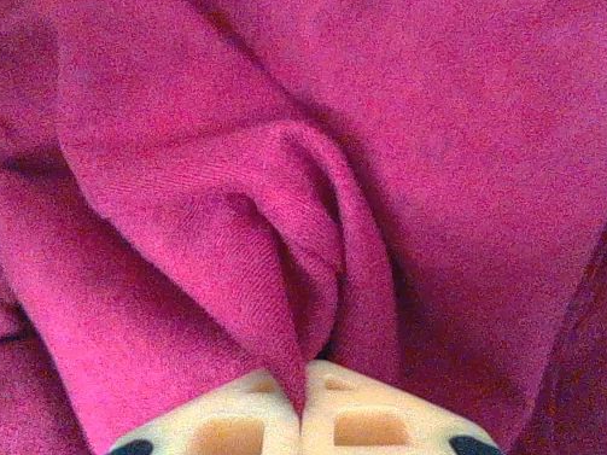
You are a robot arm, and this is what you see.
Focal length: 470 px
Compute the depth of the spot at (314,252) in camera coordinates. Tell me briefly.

The camera is 4.0 inches from the spot at (314,252).

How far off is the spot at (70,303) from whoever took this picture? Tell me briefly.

Estimated at 4.3 inches.

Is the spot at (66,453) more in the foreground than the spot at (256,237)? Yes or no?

No

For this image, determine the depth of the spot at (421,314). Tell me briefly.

Around 4.5 inches.

